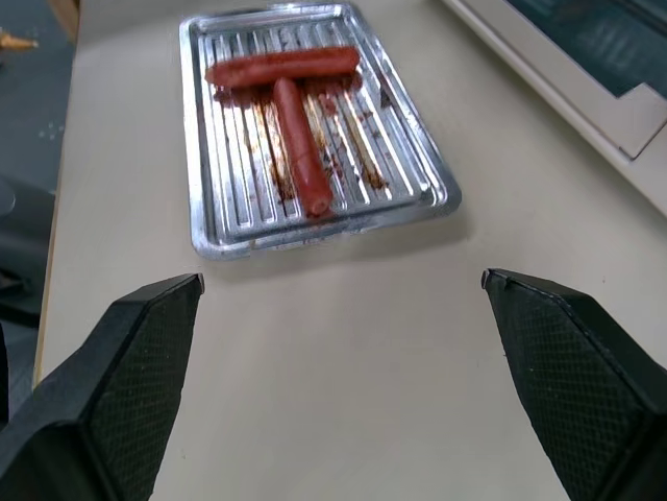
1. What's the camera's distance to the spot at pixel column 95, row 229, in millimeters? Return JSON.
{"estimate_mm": 223}
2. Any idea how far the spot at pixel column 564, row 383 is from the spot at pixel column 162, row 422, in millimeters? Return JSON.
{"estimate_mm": 72}
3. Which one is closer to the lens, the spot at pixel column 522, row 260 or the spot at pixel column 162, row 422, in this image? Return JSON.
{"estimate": "spot at pixel column 162, row 422"}
